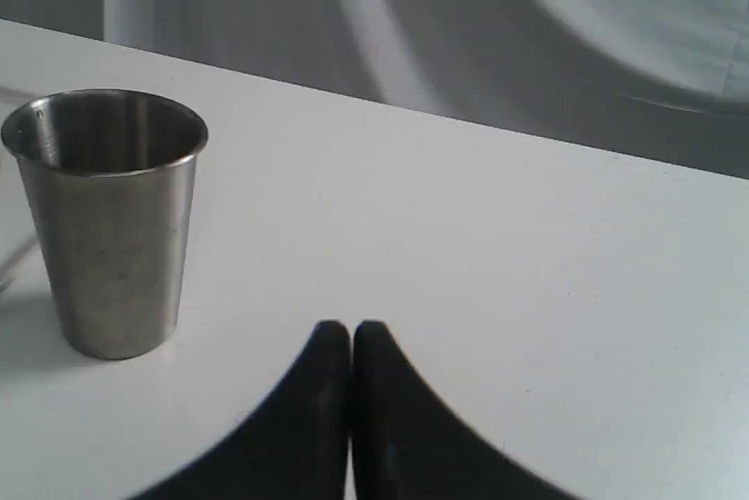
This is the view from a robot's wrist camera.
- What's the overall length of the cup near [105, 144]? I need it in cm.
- 13.7 centimetres.
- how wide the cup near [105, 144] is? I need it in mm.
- 73 millimetres.
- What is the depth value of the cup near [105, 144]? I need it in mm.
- 327 millimetres.
